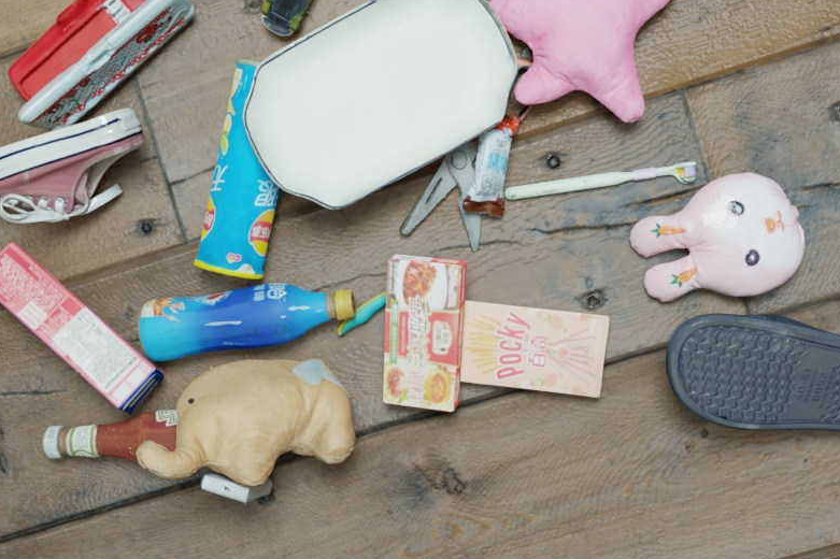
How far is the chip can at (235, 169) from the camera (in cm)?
99.5
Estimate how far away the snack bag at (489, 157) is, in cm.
98.1
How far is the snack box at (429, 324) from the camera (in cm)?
98.2
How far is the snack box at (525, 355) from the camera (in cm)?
100.7
